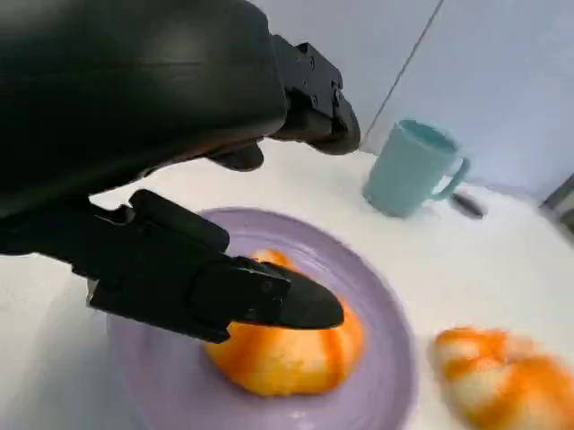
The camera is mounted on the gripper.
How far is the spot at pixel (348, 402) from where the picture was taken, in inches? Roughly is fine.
Around 9 in

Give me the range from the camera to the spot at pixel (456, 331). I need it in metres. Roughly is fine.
Around 0.26 m

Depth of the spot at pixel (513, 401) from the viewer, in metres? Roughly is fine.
Around 0.21 m

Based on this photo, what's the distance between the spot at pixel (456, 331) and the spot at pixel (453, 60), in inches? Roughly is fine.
Around 13 in

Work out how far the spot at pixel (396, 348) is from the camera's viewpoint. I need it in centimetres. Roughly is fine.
Around 24 cm

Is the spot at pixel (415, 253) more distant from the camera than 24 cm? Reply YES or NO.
YES

